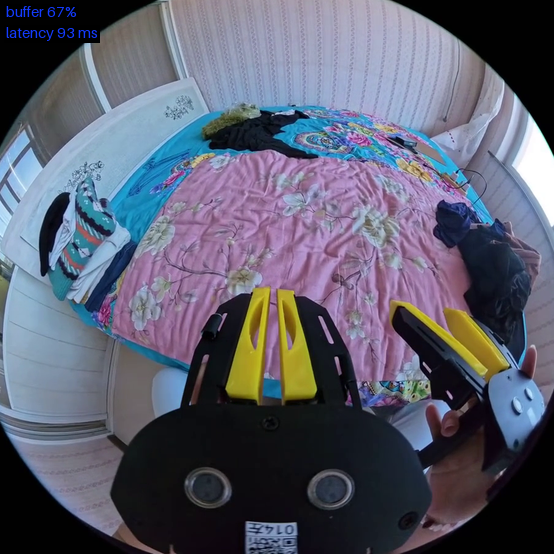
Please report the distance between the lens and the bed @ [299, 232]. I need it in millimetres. approx. 488mm
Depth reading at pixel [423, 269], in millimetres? approx. 408mm
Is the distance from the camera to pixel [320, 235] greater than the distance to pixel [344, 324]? yes
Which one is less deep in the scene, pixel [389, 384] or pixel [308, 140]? pixel [389, 384]
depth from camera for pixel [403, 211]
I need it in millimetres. approx. 506mm
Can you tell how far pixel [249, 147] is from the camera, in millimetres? approx. 760mm
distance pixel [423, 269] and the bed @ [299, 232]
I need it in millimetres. approx. 395mm
